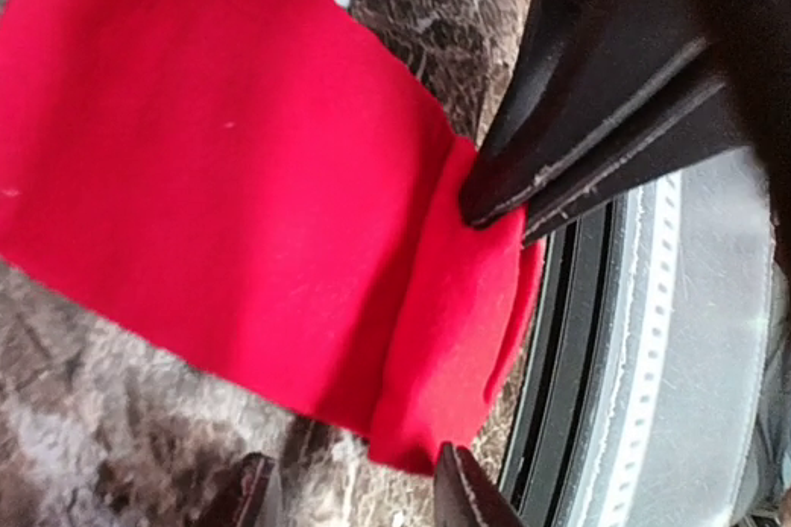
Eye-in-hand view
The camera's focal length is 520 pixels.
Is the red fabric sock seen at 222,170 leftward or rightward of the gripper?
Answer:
Looks like left.
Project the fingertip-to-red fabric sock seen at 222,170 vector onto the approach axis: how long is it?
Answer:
3 centimeters along the approach axis.
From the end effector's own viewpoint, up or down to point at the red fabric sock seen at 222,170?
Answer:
Up, toward the red fabric sock seen at 222,170.
